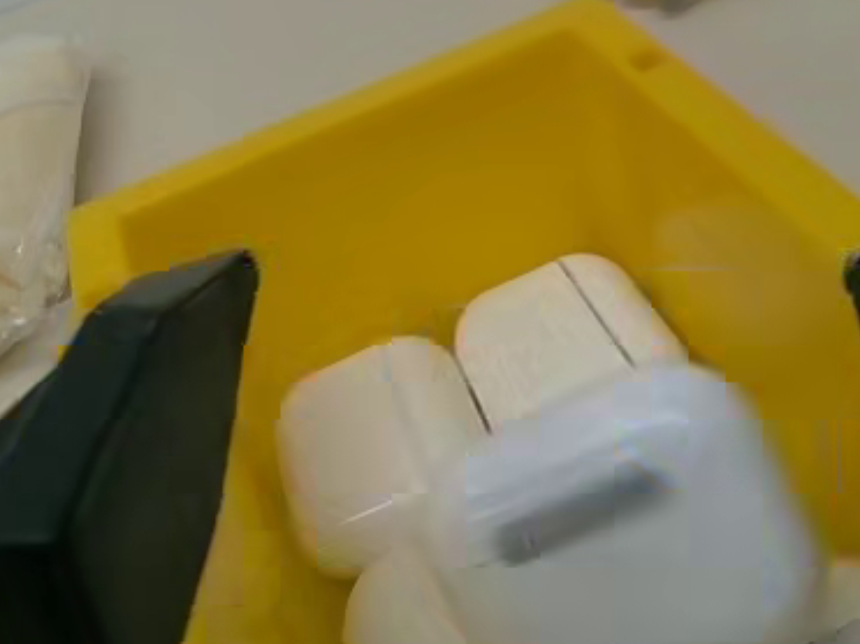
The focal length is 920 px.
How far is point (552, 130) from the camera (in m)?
0.191
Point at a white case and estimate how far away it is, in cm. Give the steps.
Location: (376, 420)
Edges: (289, 496), (474, 404)
Size in the image = sqrt((474 - 289)^2 + (496 - 404)^2) = 207 px
True size: about 4.1 cm
Distance = focal length * true size / size in the image = 920 * 4.1 / 207 = 18.2 cm
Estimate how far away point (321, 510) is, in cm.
17.6
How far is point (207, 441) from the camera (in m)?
0.084
